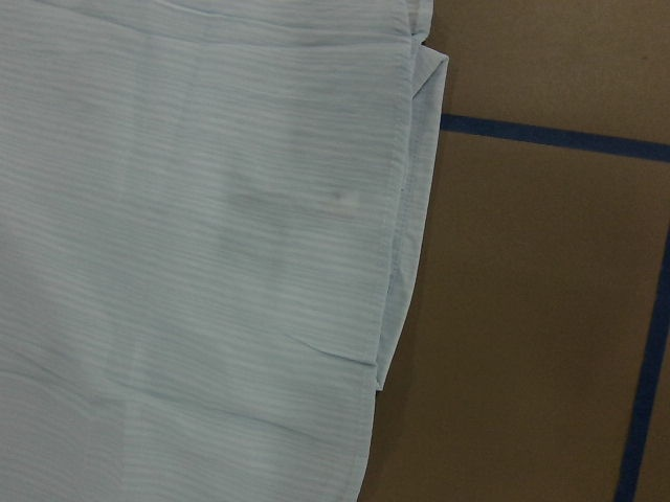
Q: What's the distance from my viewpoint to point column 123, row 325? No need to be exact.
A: I'd estimate 32 centimeters.
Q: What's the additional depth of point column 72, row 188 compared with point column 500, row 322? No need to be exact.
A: Just about 5 centimeters.
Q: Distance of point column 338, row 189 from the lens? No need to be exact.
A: Close to 29 centimeters.
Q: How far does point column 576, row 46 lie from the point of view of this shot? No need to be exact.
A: About 28 centimeters from the camera.
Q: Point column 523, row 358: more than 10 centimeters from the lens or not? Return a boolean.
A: True
